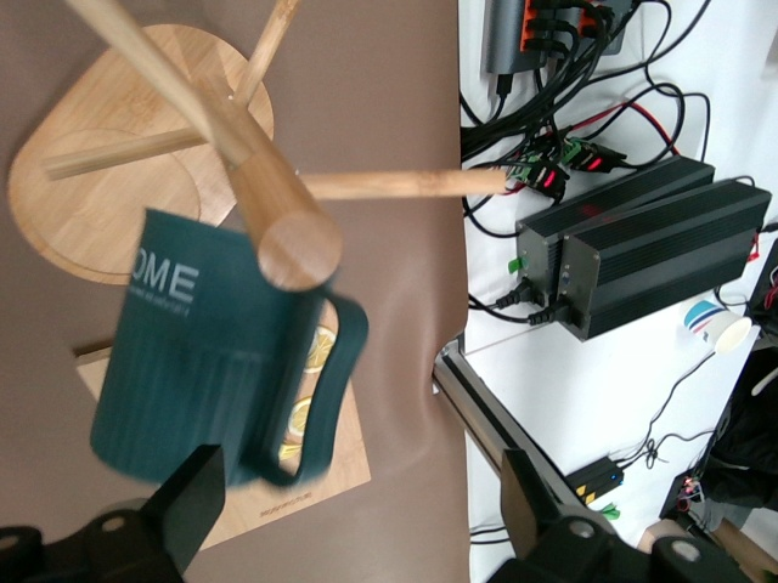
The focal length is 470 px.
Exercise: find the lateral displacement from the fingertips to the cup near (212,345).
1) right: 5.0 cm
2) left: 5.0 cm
2) left: 5.0 cm
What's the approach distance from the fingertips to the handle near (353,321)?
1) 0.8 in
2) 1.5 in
1) 0.8 in
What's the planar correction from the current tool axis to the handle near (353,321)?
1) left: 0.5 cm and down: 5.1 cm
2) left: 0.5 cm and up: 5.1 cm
2) left: 0.5 cm and up: 5.1 cm
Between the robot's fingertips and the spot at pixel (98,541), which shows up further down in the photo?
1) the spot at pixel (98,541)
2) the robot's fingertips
1) the spot at pixel (98,541)
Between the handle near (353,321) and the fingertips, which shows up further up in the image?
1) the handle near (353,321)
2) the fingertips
1) the handle near (353,321)
